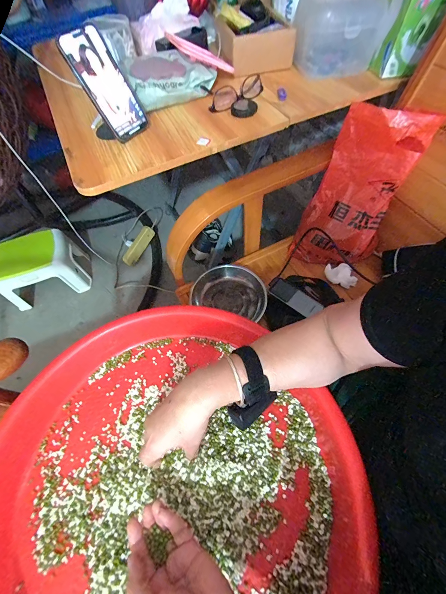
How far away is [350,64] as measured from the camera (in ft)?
1.967

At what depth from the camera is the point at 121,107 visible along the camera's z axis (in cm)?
48.8

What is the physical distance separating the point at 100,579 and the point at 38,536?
0.367 ft

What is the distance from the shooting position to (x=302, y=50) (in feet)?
1.938

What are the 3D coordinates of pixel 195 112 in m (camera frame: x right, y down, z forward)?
(-0.058, -0.388, 0.548)

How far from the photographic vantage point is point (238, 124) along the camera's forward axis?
519 mm

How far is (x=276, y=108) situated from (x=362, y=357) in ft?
1.690

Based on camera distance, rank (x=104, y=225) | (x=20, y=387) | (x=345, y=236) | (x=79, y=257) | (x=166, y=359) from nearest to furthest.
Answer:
1. (x=166, y=359)
2. (x=345, y=236)
3. (x=20, y=387)
4. (x=79, y=257)
5. (x=104, y=225)

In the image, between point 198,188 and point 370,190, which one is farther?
point 198,188

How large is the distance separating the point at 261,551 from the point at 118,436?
255 millimetres

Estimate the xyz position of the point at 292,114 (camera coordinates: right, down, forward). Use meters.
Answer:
(0.138, -0.363, 0.519)

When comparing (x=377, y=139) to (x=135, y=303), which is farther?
(x=135, y=303)

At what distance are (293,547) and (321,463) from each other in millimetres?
105

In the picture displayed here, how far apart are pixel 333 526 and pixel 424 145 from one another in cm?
65.1

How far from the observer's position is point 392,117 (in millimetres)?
477

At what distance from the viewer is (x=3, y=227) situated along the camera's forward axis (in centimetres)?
122.7

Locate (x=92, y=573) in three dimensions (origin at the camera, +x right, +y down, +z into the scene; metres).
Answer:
(-0.170, 0.358, 0.337)

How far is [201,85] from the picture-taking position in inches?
21.80

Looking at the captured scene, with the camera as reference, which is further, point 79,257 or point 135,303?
point 79,257

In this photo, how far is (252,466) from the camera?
1.207 feet

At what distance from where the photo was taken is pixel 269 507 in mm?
351

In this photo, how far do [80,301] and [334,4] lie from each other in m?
1.198

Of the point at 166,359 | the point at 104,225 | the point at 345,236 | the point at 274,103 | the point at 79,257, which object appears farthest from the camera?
the point at 104,225
